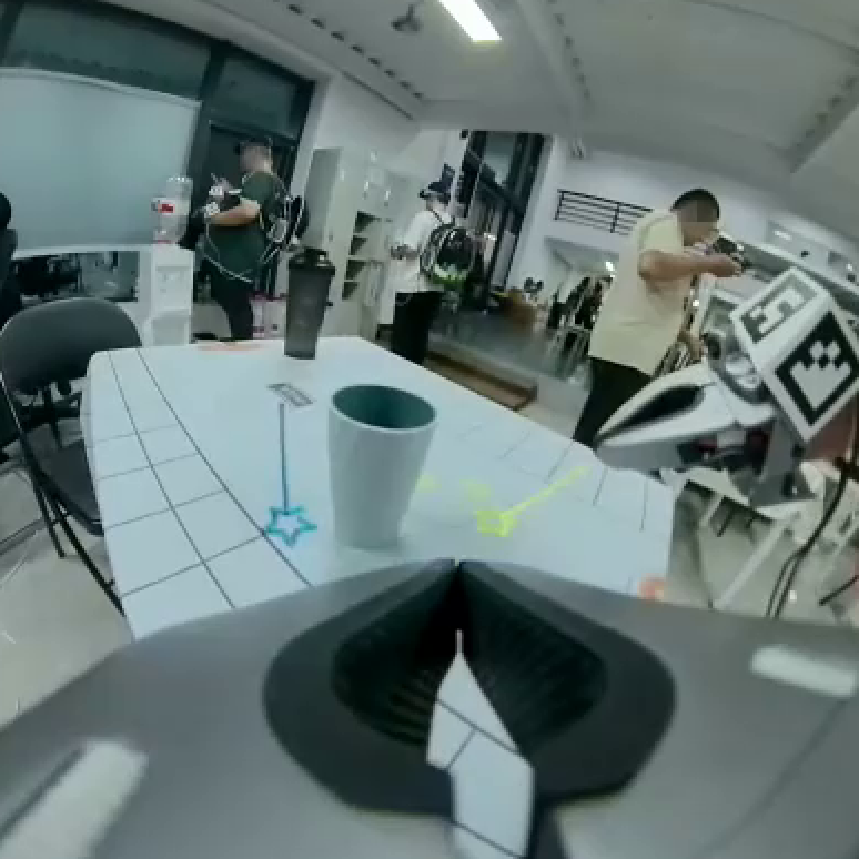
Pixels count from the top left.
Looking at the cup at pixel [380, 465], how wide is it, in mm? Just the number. 66
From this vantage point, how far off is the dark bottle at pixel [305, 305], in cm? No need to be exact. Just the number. 59
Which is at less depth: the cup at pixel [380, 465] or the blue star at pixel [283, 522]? cup
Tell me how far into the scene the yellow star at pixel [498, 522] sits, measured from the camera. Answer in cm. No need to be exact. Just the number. 33
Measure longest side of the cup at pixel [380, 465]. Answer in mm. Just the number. 138
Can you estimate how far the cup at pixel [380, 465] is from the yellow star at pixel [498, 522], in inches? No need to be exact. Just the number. 7
